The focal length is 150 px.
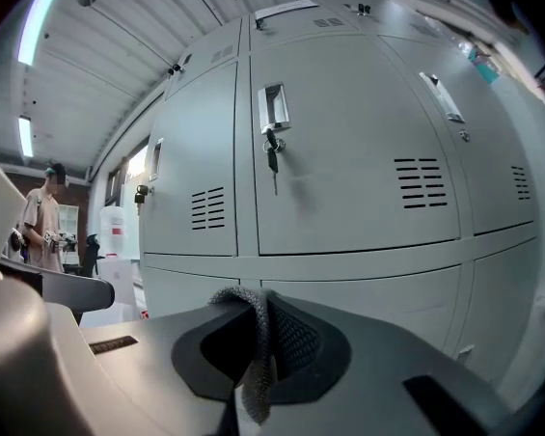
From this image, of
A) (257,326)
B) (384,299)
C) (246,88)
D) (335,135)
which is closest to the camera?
(257,326)

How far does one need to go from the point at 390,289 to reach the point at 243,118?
0.31 metres

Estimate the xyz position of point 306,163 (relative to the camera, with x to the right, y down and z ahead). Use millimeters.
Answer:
(41, -66, 169)

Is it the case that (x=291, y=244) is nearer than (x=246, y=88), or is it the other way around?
(x=291, y=244)

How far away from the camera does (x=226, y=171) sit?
0.20 m

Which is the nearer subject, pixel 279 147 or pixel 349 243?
pixel 349 243

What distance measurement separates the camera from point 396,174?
0.14 meters

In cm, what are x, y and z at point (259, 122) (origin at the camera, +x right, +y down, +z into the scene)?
(-1.8, -14.1, 19.5)

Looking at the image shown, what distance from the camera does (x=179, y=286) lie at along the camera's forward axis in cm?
21.5

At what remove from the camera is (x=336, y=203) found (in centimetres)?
15.5

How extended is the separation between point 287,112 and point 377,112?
4.85 inches

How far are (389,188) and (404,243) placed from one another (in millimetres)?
63

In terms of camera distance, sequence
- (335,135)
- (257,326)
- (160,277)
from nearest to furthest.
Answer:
(257,326)
(335,135)
(160,277)

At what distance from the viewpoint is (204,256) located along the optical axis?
0.670 feet

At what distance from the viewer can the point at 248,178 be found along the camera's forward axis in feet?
0.63

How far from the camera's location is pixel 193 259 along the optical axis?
209 millimetres

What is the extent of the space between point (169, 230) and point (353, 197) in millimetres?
295

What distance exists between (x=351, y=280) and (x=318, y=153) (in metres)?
0.15

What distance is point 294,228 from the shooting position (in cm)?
16.6

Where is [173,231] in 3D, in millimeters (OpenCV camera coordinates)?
(-177, 24, 230)

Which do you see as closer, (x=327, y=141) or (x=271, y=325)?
(x=271, y=325)

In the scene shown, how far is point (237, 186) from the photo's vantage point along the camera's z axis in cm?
19.5

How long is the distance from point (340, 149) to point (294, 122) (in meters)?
0.07
